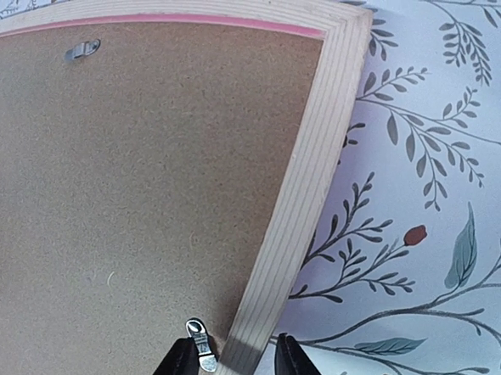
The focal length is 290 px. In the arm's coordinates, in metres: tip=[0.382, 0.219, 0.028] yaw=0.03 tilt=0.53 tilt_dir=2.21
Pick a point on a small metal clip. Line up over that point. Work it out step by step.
Small metal clip: at (196, 328)
Where the gripper would land: (239, 342)
Offset right in the picture ≈ -0.019 m
Offset up in the picture ≈ 0.004 m
Picture right, in the arm's axes = (cos(yaw), sin(yaw)) = (cos(0.03), sin(0.03)) = (1.000, 0.030)
Picture up, in the arm's axes = (-sin(yaw), cos(yaw)) = (-0.030, 1.000)
Move = offset right · picture right + offset up · picture up = -0.019 · (1.000, 0.030) + 0.004 · (-0.030, 1.000) = (-0.019, 0.003) m
New position = tip + move = (0.382, 0.219) + (-0.019, 0.003) = (0.363, 0.222) m
Distance to move = √((-0.019)² + 0.003²) = 0.019 m
Lined up already (within 0.02 m)? 0.019 < 0.02, so yes
